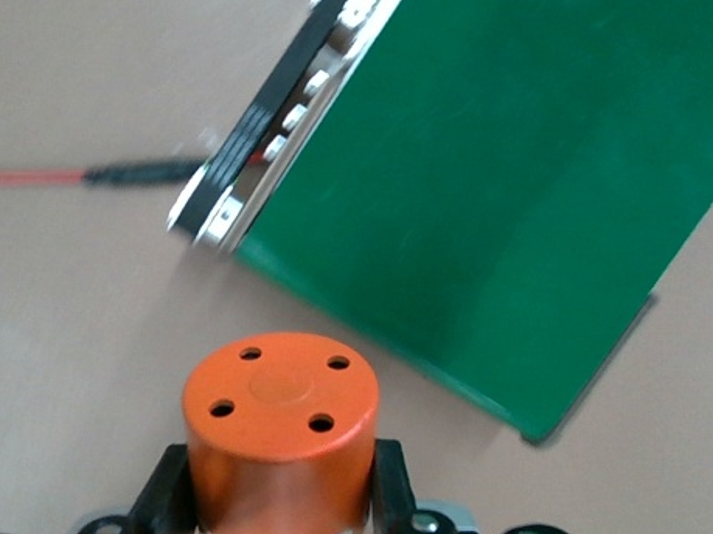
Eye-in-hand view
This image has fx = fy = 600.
From the viewpoint of this photo, the point at (42,199) is 27 cm away.
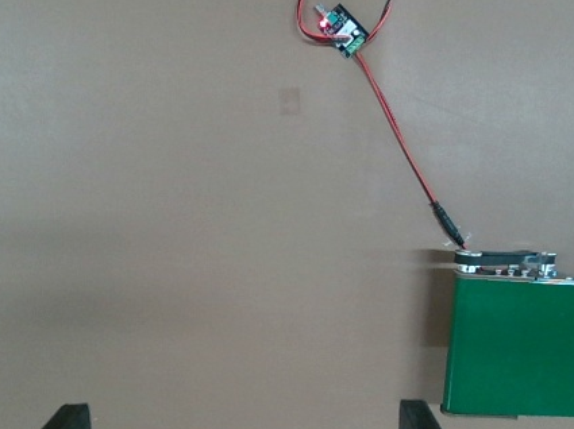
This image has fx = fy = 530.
From the viewpoint of this photo, the point at (311,340) is 62 cm away.
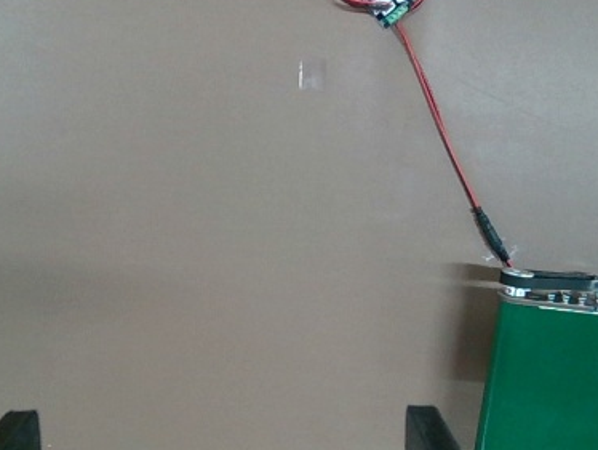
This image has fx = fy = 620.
From the viewpoint of this photo, the point at (104,383) is 60 cm away.
